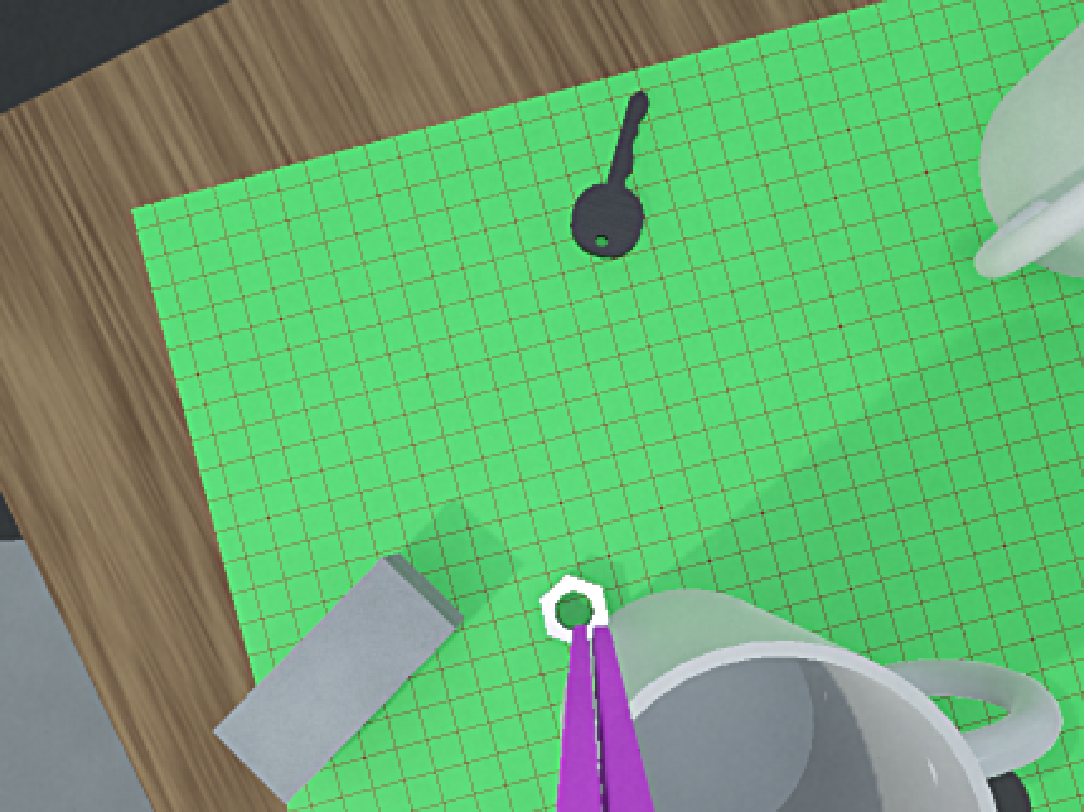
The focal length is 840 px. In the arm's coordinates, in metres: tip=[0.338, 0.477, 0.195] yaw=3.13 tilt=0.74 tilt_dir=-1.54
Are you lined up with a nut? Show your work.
Nut: at (558, 591)
Where the gripper would land if it went straight down: (574, 576)
Error right in the picture ≈ -0.005 m
Error up in the picture ≈ -0.004 m
Picture right, in the arm's axes = (cos(yaw), sin(yaw)) = (cos(3.13), sin(3.13)) = (-1.000, 0.012)
Picture up, in the arm's axes = (-sin(yaw), cos(yaw)) = (-0.012, -1.000)
Move = error right × picture right + error up × picture up = -0.005 × (-1.000, 0.012) + (-0.004) × (-0.012, -1.000) = (0.005, 0.004) m
New position = tip + move = (0.338, 0.477) + (0.005, 0.004) = (0.343, 0.481) m
Distance to move = √(0.005² + 0.004²) = 0.006 m
Lined up (within 0.02 m)? 0.006 < 0.02, so yes
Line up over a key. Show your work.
Key: at (611, 197)
Where the gripper would land if it went straight down: (574, 576)
Error right in the picture ≈ 0.012 m
Error up in the picture ≈ 0.123 m
Picture right, in the arm's axes = (cos(yaw), sin(yaw)) = (cos(3.13), sin(3.13)) = (-1.000, 0.012)
Picture up, in the arm's axes = (-sin(yaw), cos(yaw)) = (-0.012, -1.000)
Move = error right × picture right + error up × picture up = 0.012 × (-1.000, 0.012) + 0.123 × (-0.012, -1.000) = (-0.013, -0.123) m
New position = tip + move = (0.338, 0.477) + (-0.013, -0.123) = (0.325, 0.354) m
Distance to move = √((-0.013)² + (-0.123)²) = 0.124 m
Lined up before moving (within 0.02 m)? 0.124 ≥ 0.02, so no
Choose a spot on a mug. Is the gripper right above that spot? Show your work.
Mug: at (820, 788)
Where the gripper would land if it went straight down: (574, 576)
Error right in the picture ≈ 0.073 m
Error up in the picture ≈ -0.061 m
Picture right, in the arm's axes = (cos(yaw), sin(yaw)) = (cos(3.13), sin(3.13)) = (-1.000, 0.012)
Picture up, in the arm's axes = (-sin(yaw), cos(yaw)) = (-0.012, -1.000)
Move = error right × picture right + error up × picture up = 0.073 × (-1.000, 0.012) + (-0.061) × (-0.012, -1.000) = (-0.072, 0.062) m
New position = tip + move = (0.338, 0.477) + (-0.072, 0.062) = (0.266, 0.539) m
Distance to move = √((-0.072)² + 0.062²) = 0.095 m
Lined up (within 0.02 m)? 0.095 ≥ 0.02, so no
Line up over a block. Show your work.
Block: at (339, 674)
Where the gripper would land if it went straight down: (574, 576)
Error right in the picture ≈ -0.070 m
Error up in the picture ≈ -0.028 m
Picture right, in the arm's axes = (cos(yaw), sin(yaw)) = (cos(3.13), sin(3.13)) = (-1.000, 0.012)
Picture up, in the arm's axes = (-sin(yaw), cos(yaw)) = (-0.012, -1.000)
Move = error right × picture right + error up × picture up = -0.070 × (-1.000, 0.012) + (-0.028) × (-0.012, -1.000) = (0.070, 0.027) m
New position = tip + move = (0.338, 0.477) + (0.070, 0.027) = (0.408, 0.504) m
Distance to move = √(0.070² + 0.027²) = 0.075 m
Lined up before moving (within 0.02 m)? 0.075 ≥ 0.02, so no
